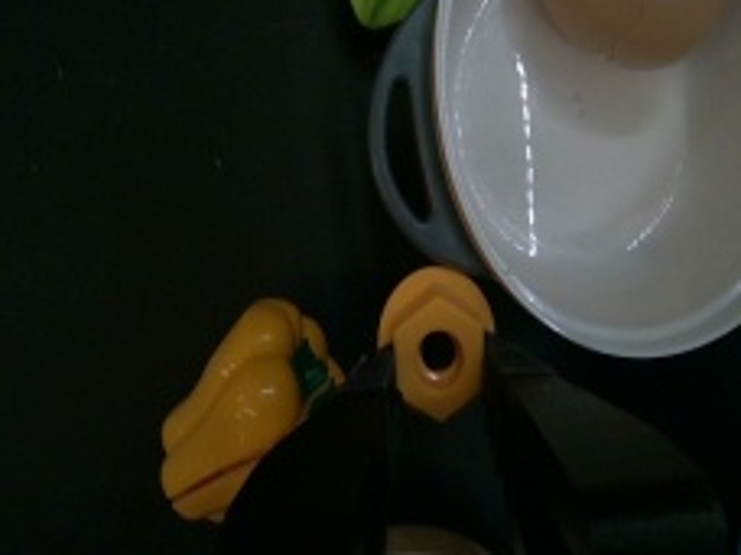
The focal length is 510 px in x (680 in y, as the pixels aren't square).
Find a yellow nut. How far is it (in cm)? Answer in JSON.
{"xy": [437, 319], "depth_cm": 12.9}
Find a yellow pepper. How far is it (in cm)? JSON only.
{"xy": [264, 378], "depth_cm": 15.4}
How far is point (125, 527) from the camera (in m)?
0.194
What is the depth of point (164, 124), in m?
0.186
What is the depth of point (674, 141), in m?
0.188
